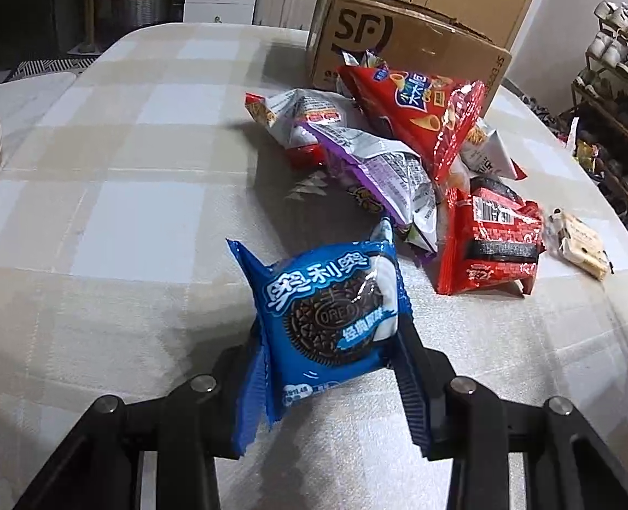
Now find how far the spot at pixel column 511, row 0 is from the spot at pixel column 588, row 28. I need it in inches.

Approx. 30.4 inches

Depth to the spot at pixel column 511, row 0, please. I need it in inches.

Approx. 73.6 inches

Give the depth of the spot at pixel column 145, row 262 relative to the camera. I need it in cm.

Approx. 19.5 centimeters

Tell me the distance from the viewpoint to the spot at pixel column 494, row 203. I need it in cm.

Approx. 22.2 centimeters

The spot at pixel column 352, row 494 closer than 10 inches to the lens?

Yes

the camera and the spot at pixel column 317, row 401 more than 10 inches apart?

No

